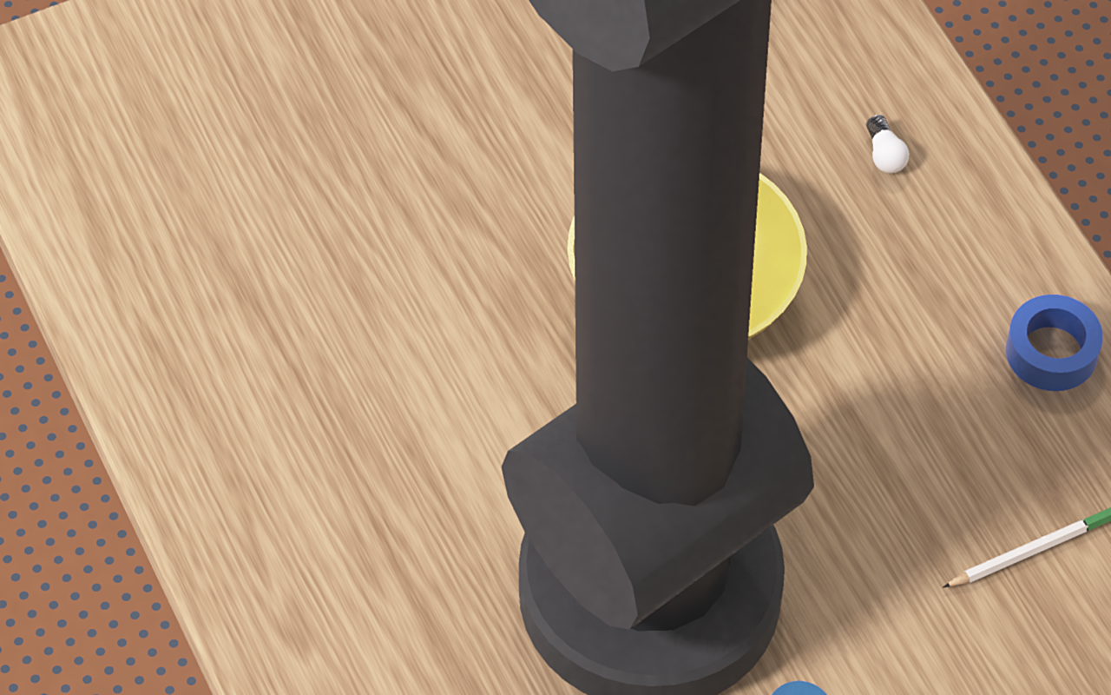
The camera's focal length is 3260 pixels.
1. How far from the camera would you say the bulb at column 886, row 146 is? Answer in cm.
182
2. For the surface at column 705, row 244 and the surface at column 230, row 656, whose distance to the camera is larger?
surface at column 230, row 656
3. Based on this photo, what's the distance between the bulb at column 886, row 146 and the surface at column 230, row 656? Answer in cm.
47
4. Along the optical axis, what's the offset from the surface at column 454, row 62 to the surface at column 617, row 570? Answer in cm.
-34
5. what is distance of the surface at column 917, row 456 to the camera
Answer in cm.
173
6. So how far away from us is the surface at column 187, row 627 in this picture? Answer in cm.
168
